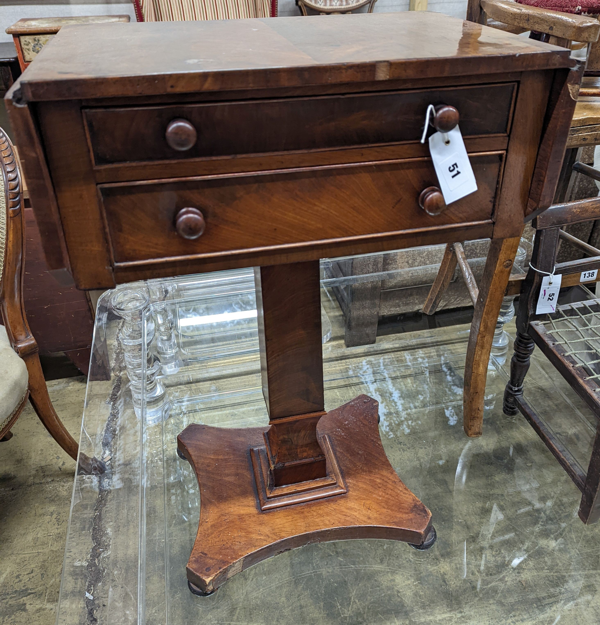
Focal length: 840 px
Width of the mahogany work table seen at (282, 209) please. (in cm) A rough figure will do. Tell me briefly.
52 centimeters
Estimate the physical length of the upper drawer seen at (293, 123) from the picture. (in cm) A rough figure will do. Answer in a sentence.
My estimate is 42 centimeters.
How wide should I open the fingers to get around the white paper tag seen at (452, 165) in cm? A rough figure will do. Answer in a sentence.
I'd say 4 centimeters.
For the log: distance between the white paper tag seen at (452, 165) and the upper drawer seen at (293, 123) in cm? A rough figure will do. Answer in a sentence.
I'd say 18 centimeters.
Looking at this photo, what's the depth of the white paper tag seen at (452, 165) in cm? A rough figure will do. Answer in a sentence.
It's about 88 centimeters away.
